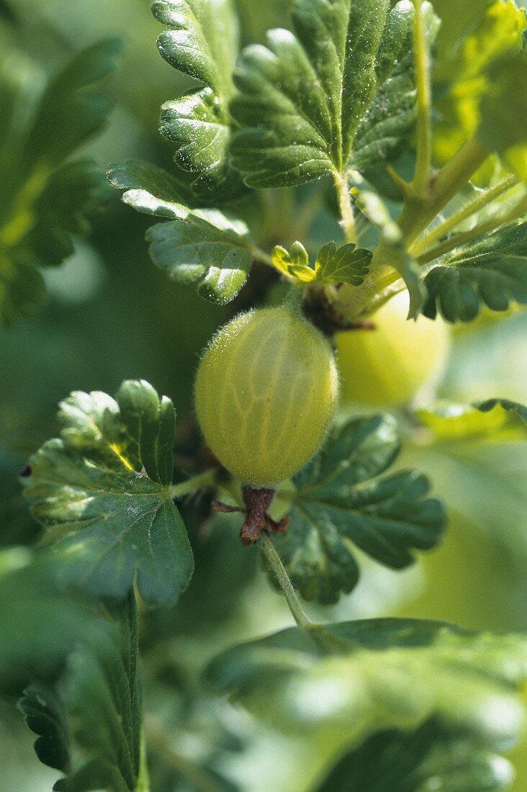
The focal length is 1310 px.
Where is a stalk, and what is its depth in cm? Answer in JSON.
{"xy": [285, 583], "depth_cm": 14.5}
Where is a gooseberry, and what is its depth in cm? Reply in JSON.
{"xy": [266, 394], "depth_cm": 14.3}
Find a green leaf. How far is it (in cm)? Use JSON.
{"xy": [112, 496], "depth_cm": 14.4}
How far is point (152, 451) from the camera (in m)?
0.146
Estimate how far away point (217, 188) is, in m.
0.153
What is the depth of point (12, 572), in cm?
12.0
